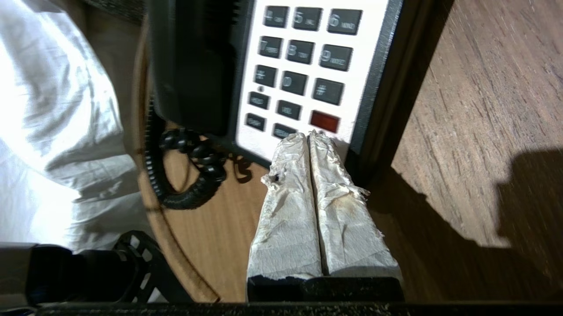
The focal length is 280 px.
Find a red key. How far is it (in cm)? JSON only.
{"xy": [324, 120], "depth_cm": 13.0}
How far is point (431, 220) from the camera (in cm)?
13.6
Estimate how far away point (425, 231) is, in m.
0.14
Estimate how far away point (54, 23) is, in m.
0.35
